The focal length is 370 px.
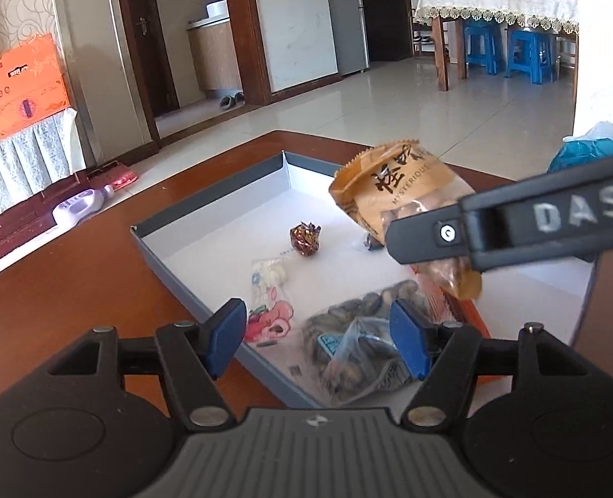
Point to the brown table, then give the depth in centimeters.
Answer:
(48, 305), 28.3 centimeters

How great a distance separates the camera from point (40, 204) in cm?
151.6

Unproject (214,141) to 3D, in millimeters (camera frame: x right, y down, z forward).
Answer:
(-598, -686, 2248)

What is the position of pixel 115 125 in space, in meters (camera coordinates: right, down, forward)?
(-1.226, -0.761, 2.017)

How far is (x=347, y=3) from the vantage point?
293.7cm

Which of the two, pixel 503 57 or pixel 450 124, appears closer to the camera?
pixel 450 124

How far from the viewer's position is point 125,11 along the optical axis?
5.692 feet

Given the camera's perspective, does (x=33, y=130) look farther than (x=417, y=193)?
Yes

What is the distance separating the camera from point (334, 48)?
3054mm

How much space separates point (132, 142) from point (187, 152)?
41.0 cm

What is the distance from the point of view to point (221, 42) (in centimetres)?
292.8

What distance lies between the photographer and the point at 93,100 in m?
1.851

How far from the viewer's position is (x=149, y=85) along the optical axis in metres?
3.202

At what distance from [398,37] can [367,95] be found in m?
1.888

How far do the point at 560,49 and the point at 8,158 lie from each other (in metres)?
4.842

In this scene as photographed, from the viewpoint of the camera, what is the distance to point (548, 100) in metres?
2.220

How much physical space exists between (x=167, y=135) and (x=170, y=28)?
4.933ft
